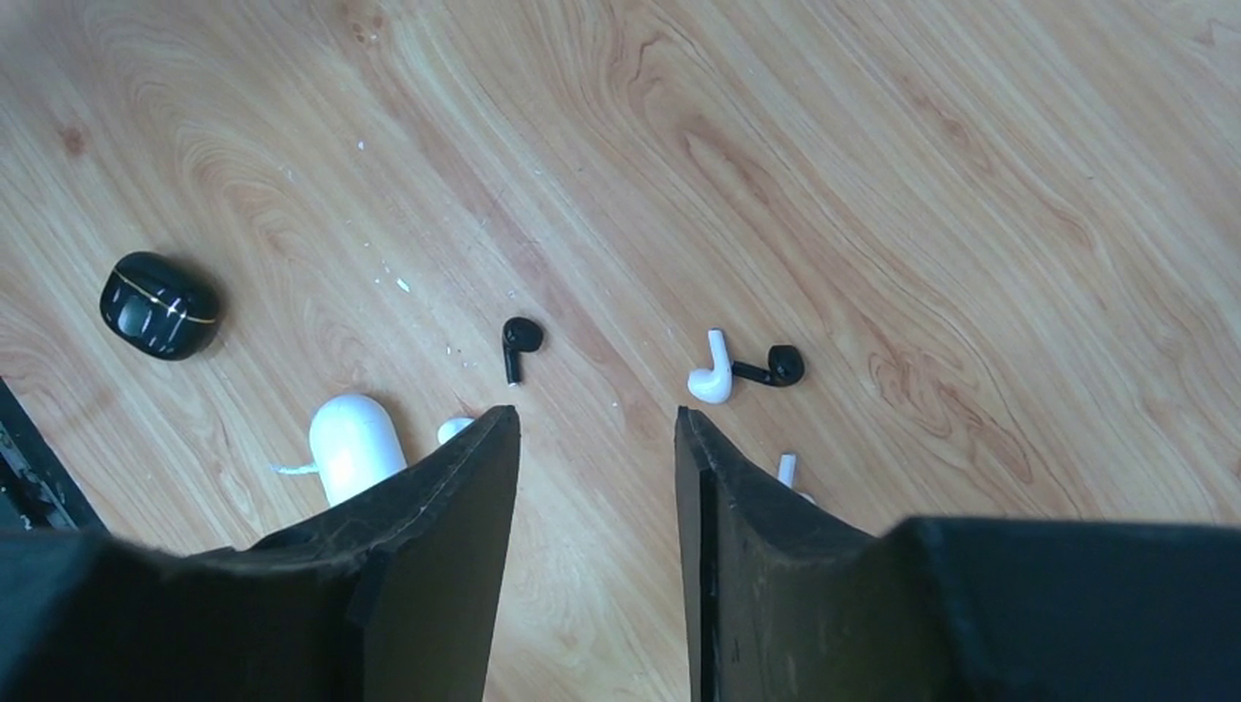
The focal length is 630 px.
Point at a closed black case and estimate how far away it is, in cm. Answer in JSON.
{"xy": [157, 304], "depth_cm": 29.5}
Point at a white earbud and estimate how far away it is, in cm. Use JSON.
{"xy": [711, 375], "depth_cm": 27.0}
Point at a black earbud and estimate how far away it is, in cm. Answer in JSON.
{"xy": [517, 340], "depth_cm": 28.3}
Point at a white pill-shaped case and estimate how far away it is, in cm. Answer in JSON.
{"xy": [357, 446], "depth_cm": 28.0}
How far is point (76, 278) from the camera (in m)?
0.33
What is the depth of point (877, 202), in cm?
26.5
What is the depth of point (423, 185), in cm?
29.6
